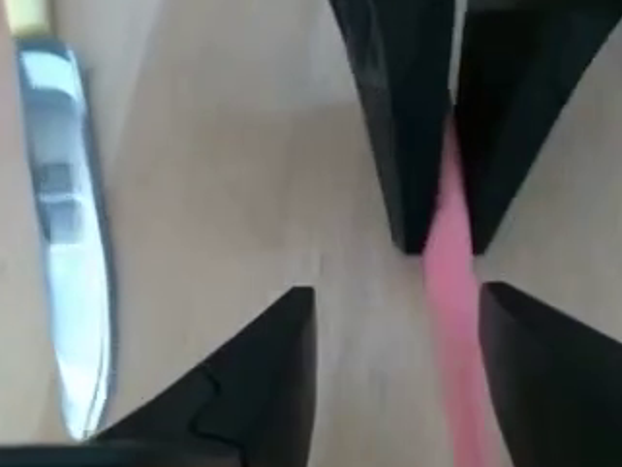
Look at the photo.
What depth would a depth sensor at the camera report for the surface at <409, 68>?
A) 5.7 centimetres
B) 11.6 centimetres
C) 23.5 centimetres

B

The surface at <260, 82> — depth?
A) 32.8 centimetres
B) 127.4 centimetres
C) 64.6 centimetres
D) 16.6 centimetres

D

i need the depth for the surface at <367, 278>
A) 9.3 centimetres
B) 5.9 centimetres
C) 14.6 centimetres
D) 3.8 centimetres

C

Estimate depth: the surface at <43, 328>.
A) 10.2 centimetres
B) 31.0 centimetres
C) 14.8 centimetres
D) 21.4 centimetres

C

Checking: how far is the surface at <264, 167> from my camera right now?
A) 15.7 centimetres
B) 8.0 centimetres

A

